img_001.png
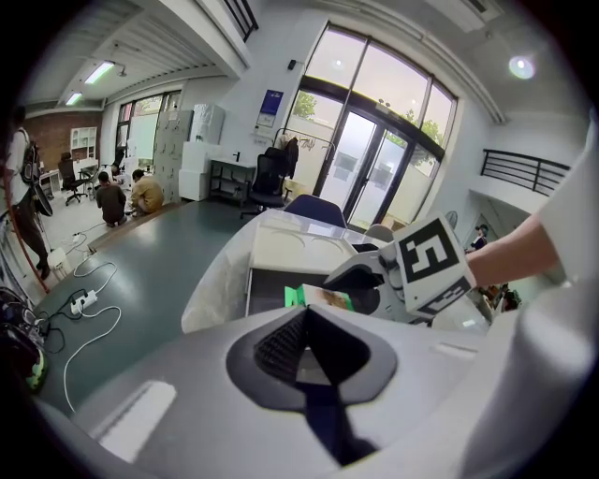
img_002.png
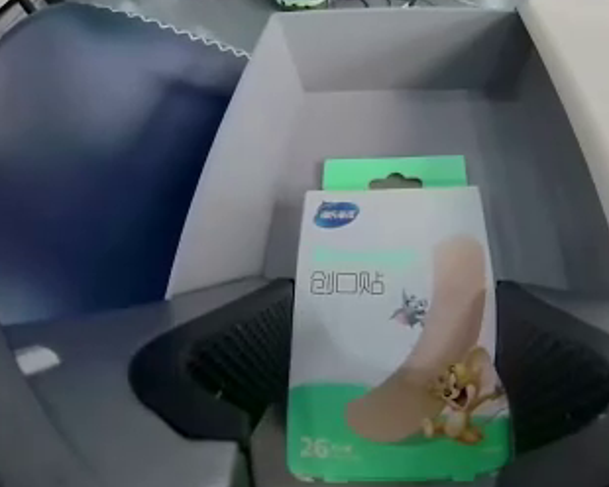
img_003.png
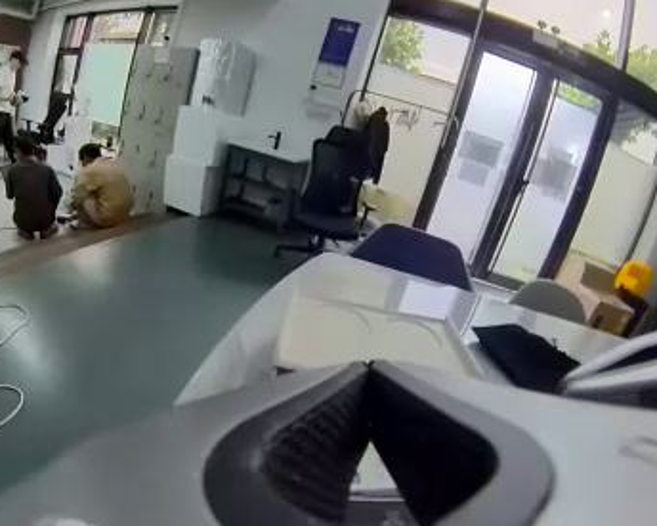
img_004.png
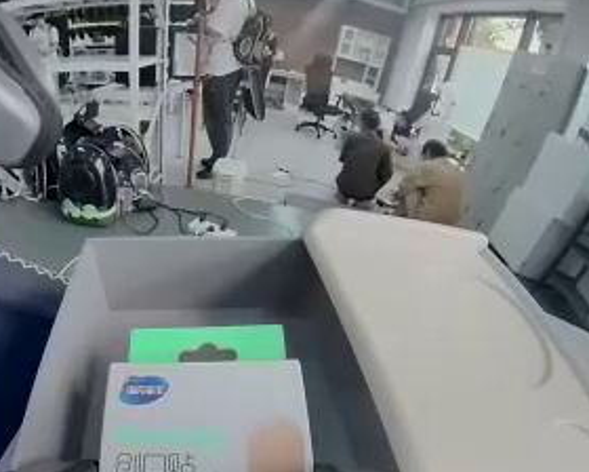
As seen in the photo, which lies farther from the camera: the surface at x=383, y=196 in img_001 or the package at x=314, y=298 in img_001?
The surface at x=383, y=196 in img_001
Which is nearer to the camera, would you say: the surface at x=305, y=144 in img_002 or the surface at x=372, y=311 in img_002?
The surface at x=372, y=311 in img_002
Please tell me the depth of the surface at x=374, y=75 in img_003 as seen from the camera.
2.48 meters
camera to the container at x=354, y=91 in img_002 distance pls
0.15 meters
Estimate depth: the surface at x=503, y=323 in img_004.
0.16 meters
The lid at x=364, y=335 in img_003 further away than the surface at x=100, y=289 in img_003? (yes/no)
No
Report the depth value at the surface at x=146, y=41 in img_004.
2.24 meters
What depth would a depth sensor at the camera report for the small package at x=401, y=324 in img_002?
0.09 meters
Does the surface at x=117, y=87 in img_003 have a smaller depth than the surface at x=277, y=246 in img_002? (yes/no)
No
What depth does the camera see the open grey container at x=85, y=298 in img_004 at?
0.13 meters
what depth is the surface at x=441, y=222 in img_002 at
0.09 meters
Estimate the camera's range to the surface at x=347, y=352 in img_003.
0.32 meters
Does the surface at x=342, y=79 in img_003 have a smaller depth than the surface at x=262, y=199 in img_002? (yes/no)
No
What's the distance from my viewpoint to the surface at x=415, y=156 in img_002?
0.13 meters
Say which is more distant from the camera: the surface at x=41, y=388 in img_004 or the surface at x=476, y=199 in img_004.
The surface at x=476, y=199 in img_004
